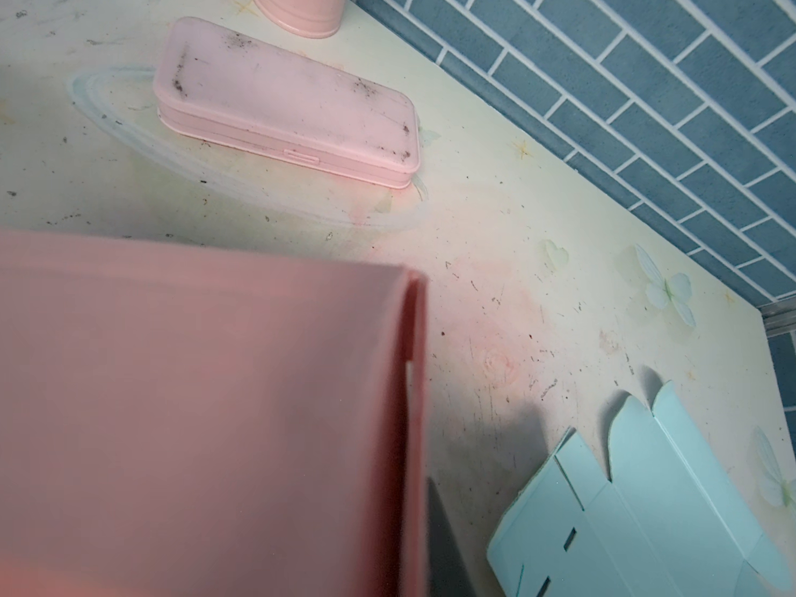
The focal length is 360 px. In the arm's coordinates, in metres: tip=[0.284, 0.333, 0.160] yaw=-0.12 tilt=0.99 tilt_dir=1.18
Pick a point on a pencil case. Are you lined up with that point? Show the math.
Pencil case: at (288, 102)
Going straight down, the gripper lands at: (301, 492)
Error right in the picture: about -0.045 m
Error up in the picture: about 0.254 m
Picture right, in the arm's axes = (cos(yaw), sin(yaw)) = (cos(-0.12), sin(-0.12)) = (0.993, -0.120)
Picture up, in the arm's axes = (-sin(yaw), cos(yaw)) = (0.120, 0.993)
Move = error right * picture right + error up * picture up = -0.045 * (0.993, -0.120) + 0.254 * (0.120, 0.993) = (-0.014, 0.258) m
New position = tip + move = (0.284, 0.333) + (-0.014, 0.258) = (0.270, 0.591) m
Length of the move = sqrt((-0.014)^2 + 0.258^2) = 0.258 m
Lined up (within 0.02 m)? 0.258 >= 0.02, so no
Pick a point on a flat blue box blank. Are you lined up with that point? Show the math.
Flat blue box blank: at (656, 510)
Going straight down, the gripper lands at: (301, 492)
Error right in the picture: about 0.313 m
Error up in the picture: about -0.017 m
Picture right, in the arm's axes = (cos(yaw), sin(yaw)) = (cos(-0.12), sin(-0.12)) = (0.993, -0.120)
Picture up, in the arm's axes = (-sin(yaw), cos(yaw)) = (0.120, 0.993)
Move = error right * picture right + error up * picture up = 0.313 * (0.993, -0.120) + (-0.017) * (0.120, 0.993) = (0.309, -0.054) m
New position = tip + move = (0.284, 0.333) + (0.309, -0.054) = (0.593, 0.279) m
Length of the move = sqrt(0.309^2 + (-0.054)^2) = 0.314 m
Lined up (within 0.02 m)? 0.314 >= 0.02, so no
